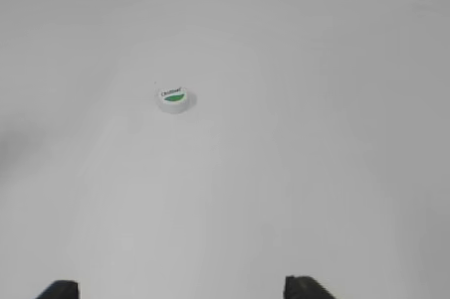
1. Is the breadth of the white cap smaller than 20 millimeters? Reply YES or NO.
NO
